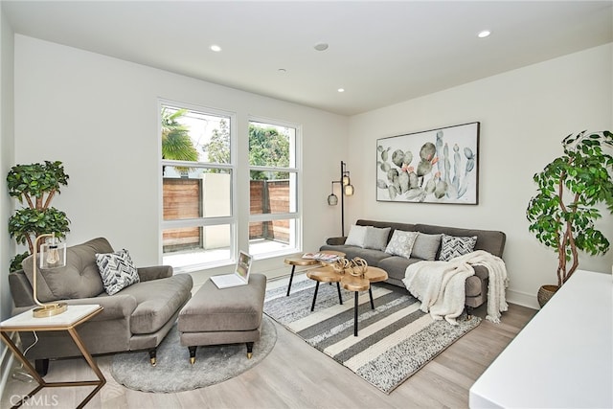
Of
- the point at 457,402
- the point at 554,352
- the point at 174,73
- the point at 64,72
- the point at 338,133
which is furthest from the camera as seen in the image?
the point at 338,133

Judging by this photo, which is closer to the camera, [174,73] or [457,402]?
[457,402]

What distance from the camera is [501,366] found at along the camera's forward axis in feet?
2.57

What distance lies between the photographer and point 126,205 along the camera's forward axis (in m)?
3.26

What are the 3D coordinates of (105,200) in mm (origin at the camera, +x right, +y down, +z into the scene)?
(-2169, -41, 3121)

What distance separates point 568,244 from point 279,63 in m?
3.51

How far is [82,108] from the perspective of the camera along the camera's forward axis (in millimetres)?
2996

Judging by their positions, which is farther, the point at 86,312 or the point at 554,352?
the point at 86,312

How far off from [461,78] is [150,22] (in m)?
3.53

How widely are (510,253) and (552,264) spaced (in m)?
0.40

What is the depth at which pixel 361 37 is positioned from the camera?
2.70 m

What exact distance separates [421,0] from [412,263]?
2.67 m

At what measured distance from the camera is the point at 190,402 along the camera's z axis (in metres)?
1.84

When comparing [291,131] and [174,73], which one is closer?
[174,73]

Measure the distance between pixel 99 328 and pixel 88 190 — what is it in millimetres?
1598

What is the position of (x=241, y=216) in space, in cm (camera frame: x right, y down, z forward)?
(-94, 18, 418)

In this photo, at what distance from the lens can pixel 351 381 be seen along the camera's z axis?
6.66 feet

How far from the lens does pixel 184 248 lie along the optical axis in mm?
3814

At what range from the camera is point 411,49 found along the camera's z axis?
2.92 metres

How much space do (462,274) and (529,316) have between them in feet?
3.06

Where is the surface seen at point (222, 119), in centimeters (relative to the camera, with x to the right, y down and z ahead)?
(-119, -121, 410)

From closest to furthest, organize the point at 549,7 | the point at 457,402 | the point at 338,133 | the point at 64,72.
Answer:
1. the point at 457,402
2. the point at 549,7
3. the point at 64,72
4. the point at 338,133

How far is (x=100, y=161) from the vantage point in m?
3.09
